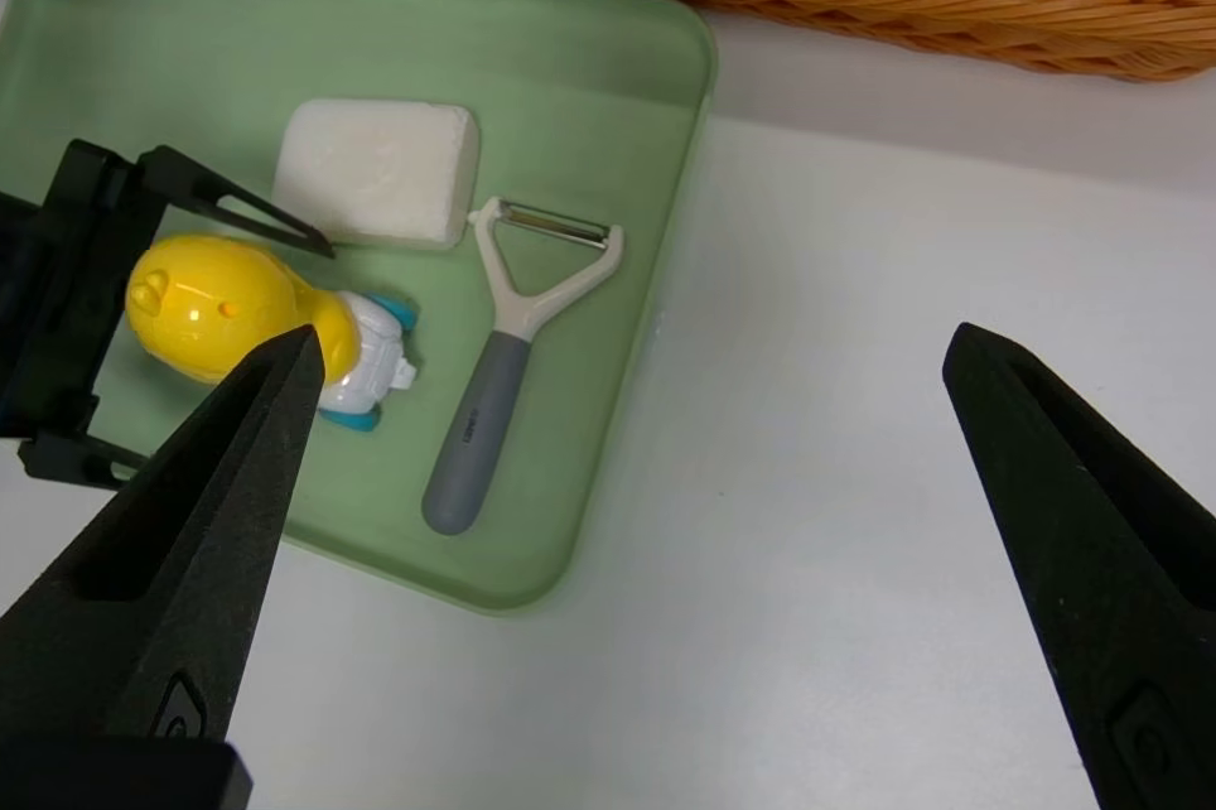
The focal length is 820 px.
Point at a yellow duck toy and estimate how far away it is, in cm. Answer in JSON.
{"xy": [220, 297], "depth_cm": 26.0}
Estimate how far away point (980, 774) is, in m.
0.289
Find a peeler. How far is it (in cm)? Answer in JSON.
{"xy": [467, 461], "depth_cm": 32.7}
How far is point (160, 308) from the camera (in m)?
0.259
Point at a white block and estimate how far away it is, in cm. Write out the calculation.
Location: (377, 155)
Endpoints: (279, 162), (473, 179)
Apparent size = √((473 − 279)² + (179 − 162)²) = 195 px
Actual size ≈ 8.8 cm
Depth = focal length × actual size / apparent size = 820 × 8.8 / 195 = 37.0 cm
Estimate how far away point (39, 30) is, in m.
0.441
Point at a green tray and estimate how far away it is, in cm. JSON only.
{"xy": [175, 35], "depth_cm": 41.8}
